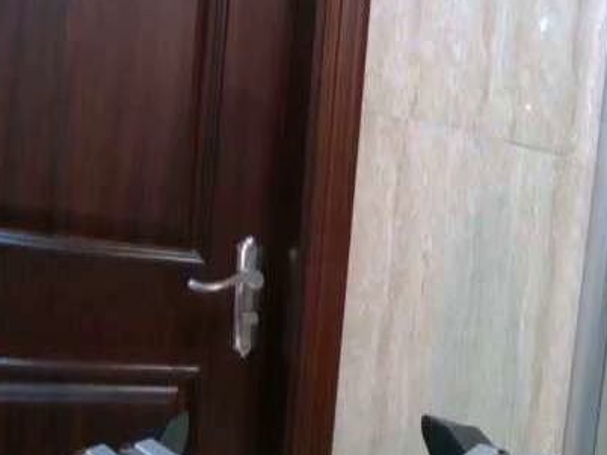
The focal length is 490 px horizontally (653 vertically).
The surface at (518, 186) is at a depth of 936 millimetres.
Between the surface at (9, 295) and the surface at (271, 14), the one that comes first in depth is the surface at (9, 295).
The surface at (275, 156) lies at roughly 875 millimetres from the camera.
The estimated distance from the surface at (550, 141) to the surface at (518, 186) is 93 millimetres.
Seen from the camera, the surface at (527, 30) lies at a depth of 934 millimetres.
In the real scene, the surface at (9, 295) and the surface at (408, 225) are separated by 655 millimetres, point to point.
